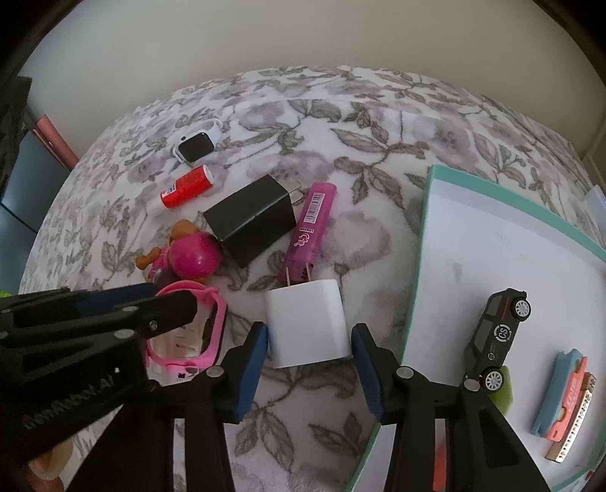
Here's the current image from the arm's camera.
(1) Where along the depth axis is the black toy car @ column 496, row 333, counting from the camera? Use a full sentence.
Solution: From the lens, the black toy car @ column 496, row 333 is about 8.9 centimeters away.
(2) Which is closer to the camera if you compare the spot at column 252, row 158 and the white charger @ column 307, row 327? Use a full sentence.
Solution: Between the spot at column 252, row 158 and the white charger @ column 307, row 327, the one that comes first in depth is the white charger @ column 307, row 327.
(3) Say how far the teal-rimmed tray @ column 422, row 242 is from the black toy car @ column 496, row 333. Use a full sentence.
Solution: The distance separating the teal-rimmed tray @ column 422, row 242 and the black toy car @ column 496, row 333 is roughly 6.7 centimeters.
